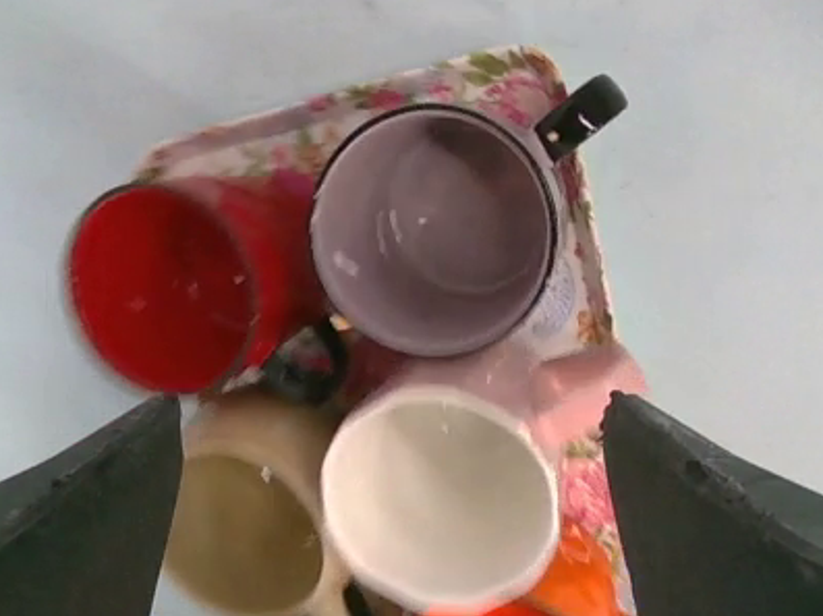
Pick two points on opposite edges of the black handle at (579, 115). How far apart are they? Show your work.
Real size ≈ 3.1 cm
Edge pixels: (543, 144), (616, 87)
Size in the image = √((616 - 543)² + (144 - 87)²) = 93 px
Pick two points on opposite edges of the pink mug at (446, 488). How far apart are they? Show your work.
Real size ≈ 10.4 cm
Edge pixels: (388, 595), (526, 345)
Size in the image = √((526 - 388)² + (595 - 345)²) = 286 px
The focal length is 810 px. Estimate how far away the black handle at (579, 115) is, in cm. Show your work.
Depth = focal length × real size / size in the image = 810 × 3.1 / 93 = 27.0 cm
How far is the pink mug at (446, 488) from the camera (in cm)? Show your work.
Depth = focal length × real size / size in the image = 810 × 10.4 / 286 = 29.5 cm
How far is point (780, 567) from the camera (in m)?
0.080
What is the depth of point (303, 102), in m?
0.364
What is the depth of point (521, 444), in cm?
26.9
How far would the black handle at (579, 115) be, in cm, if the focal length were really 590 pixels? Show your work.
Depth = focal length × real size / size in the image = 590 × 3.1 / 93 = 19.7 cm
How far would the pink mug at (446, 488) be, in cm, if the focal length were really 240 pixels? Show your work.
Depth = focal length × real size / size in the image = 240 × 10.4 / 286 = 8.7 cm
